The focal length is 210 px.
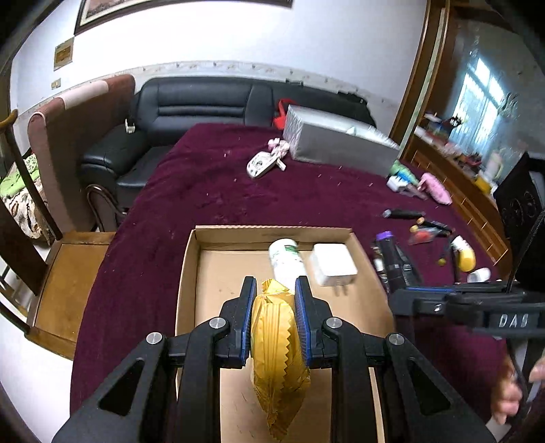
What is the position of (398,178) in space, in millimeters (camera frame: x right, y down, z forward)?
(337, -140, 479)

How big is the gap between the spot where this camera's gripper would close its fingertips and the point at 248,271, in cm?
10.7

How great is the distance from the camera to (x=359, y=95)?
1.409 m

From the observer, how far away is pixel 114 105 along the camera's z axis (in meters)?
0.893

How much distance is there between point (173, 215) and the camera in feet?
0.871

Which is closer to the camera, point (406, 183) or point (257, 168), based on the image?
point (257, 168)

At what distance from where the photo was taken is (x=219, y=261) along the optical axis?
0.772 feet

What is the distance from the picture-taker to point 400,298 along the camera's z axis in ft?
0.410

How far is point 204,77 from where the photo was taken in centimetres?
110.9

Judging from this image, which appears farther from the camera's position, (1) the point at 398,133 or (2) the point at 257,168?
(1) the point at 398,133

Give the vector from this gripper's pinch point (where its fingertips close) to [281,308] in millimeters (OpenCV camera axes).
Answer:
(4, 0, -42)

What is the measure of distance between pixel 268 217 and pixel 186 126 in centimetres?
118.1

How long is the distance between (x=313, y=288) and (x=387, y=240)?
0.375 feet

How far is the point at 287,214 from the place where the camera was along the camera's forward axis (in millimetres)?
326

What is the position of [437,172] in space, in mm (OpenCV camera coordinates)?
(1048, -366, 991)

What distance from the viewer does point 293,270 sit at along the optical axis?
20.8 centimetres

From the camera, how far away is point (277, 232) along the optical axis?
245 millimetres

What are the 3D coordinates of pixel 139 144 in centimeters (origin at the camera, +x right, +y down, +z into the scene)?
(-80.8, -51.6, 99.2)

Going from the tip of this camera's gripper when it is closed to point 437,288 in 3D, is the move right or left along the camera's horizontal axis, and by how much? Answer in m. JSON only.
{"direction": "right", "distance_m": 0.124}

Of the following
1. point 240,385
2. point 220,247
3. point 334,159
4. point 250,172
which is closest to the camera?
point 240,385

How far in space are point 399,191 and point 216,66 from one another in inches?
59.04

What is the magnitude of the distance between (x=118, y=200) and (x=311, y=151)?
103.7 centimetres

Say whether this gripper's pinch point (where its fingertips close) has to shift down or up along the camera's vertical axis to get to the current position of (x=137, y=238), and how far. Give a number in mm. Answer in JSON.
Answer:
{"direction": "up", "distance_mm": 25}

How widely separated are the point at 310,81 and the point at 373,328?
1713 millimetres

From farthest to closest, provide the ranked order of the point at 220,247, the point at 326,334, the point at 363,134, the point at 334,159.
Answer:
the point at 363,134
the point at 334,159
the point at 220,247
the point at 326,334

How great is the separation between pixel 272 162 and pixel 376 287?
0.300 meters
